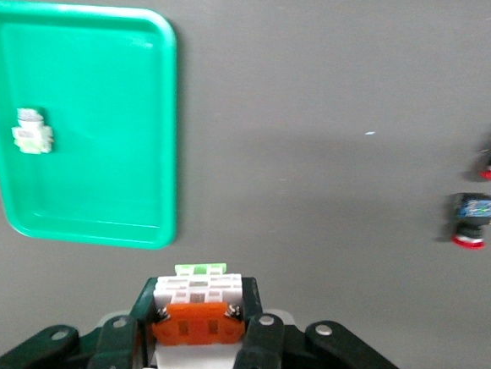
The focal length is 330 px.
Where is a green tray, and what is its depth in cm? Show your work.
Pixel: (95, 66)
Endpoints: (69, 241), (70, 5)
Apparent span = sqrt((70 - 69)^2 + (241 - 5)^2) = 236 px
Actual span: about 33.4 cm
Depth = focal length * actual span / apparent span = 330 * 33.4 / 236 = 46.7 cm
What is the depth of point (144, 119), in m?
0.458
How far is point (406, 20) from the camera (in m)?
0.388
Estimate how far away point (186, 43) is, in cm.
41.8
